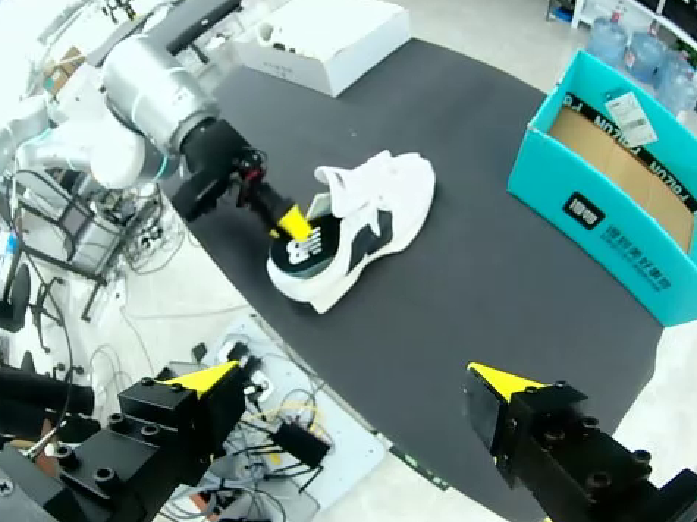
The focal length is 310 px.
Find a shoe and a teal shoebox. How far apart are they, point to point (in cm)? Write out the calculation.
Shoe: pixel (376, 207), depth: about 40.9 cm
Teal shoebox: pixel (586, 214), depth: about 34.5 cm
Gap across the image: about 29.5 cm
Depth gap = 40.9 - 34.5 = 6.4 cm
Straight-line distance = sqrt(gap across the image^2 + depth gap^2) = sqrt(29.5^2 + 6.4^2) = 30.2 cm
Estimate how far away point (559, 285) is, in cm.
39.7
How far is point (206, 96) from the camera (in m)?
0.31
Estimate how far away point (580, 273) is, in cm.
39.4
